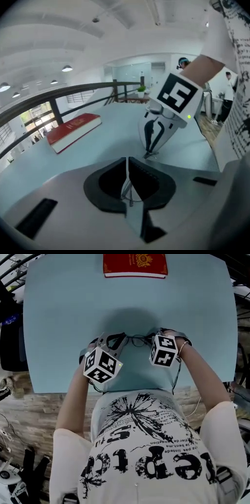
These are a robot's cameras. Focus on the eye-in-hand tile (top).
> Camera distance of the red book @ (73,130) in meters?
0.28
> Depth reading at point (86,60) in meters?
3.37
> How much distance separates the camera from point (166,64) in meters?
3.09
